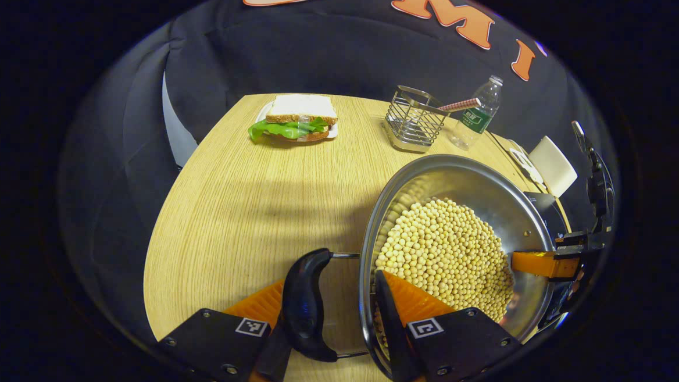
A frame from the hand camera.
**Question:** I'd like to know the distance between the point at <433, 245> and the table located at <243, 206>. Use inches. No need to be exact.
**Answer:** 8 in.

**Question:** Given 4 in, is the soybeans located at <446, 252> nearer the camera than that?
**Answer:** No.

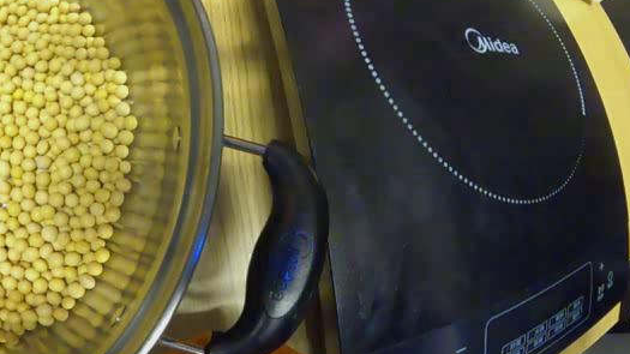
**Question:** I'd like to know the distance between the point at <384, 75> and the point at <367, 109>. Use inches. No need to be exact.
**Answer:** 1 in.

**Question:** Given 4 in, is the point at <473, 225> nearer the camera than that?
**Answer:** No.

